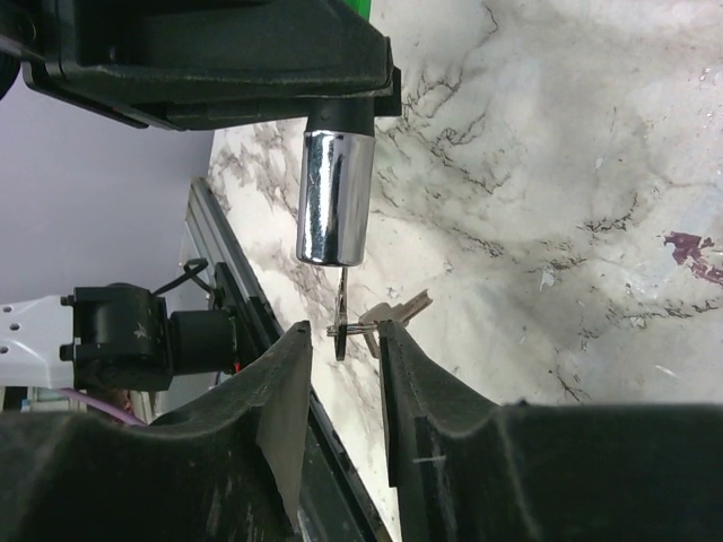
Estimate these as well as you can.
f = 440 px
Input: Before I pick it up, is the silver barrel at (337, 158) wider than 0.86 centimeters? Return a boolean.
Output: True
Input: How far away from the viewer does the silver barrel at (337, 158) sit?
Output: 125 millimeters.
